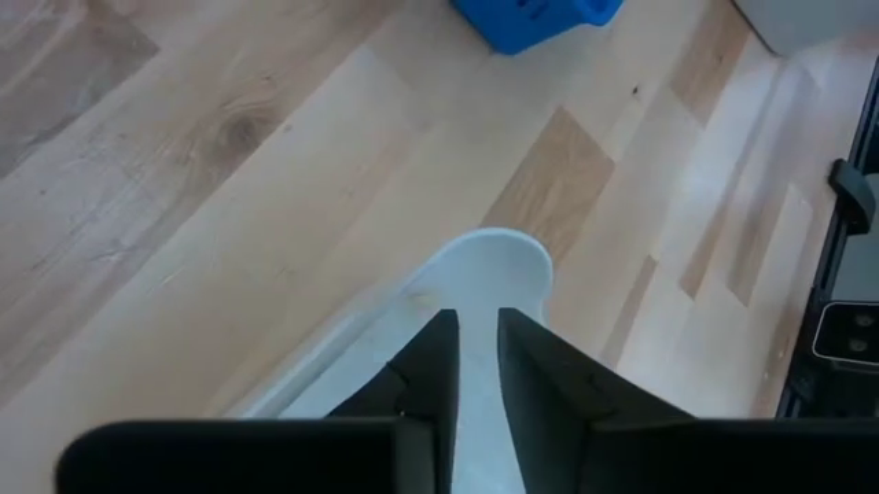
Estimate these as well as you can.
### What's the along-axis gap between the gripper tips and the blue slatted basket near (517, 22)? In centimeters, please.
11.3cm or so.

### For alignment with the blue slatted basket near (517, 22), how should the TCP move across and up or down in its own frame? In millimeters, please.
It's 21mm right and 83mm up in the gripper's frame.

